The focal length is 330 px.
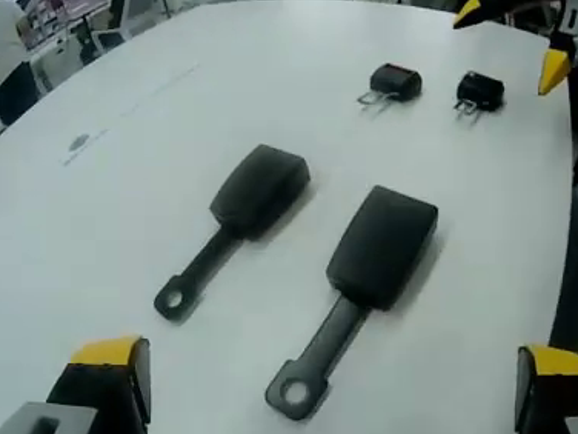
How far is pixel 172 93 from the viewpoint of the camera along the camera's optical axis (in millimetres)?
448

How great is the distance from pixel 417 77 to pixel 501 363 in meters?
0.304

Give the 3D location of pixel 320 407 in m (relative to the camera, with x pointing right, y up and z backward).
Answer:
(0.014, -0.107, -0.160)

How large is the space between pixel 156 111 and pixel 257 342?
0.362 meters

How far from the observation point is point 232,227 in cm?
23.2

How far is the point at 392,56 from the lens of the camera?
0.410 meters

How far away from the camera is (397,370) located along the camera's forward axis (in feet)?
0.540

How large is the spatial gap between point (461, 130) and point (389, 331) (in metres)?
0.217

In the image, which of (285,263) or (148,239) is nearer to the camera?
(285,263)

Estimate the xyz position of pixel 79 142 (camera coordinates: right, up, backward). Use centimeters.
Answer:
(-33.0, 10.5, -42.1)

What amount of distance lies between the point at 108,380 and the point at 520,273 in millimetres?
234

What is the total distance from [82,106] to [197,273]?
1.700 feet

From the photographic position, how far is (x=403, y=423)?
14.4cm

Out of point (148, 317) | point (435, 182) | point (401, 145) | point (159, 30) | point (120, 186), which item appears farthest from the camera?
point (159, 30)

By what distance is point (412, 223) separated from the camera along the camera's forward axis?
19.1 cm

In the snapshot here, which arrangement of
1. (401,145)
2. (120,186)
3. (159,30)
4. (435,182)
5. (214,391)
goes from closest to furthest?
(214,391) → (435,182) → (401,145) → (120,186) → (159,30)

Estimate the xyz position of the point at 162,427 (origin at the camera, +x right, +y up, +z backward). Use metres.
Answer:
(-0.083, -0.131, -0.161)

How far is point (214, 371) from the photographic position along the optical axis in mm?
183

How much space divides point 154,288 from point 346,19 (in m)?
0.592

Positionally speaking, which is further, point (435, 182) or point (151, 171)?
point (151, 171)

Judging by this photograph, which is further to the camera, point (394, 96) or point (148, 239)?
point (394, 96)

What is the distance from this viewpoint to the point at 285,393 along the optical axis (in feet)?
0.540

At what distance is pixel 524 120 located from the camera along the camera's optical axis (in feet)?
0.902
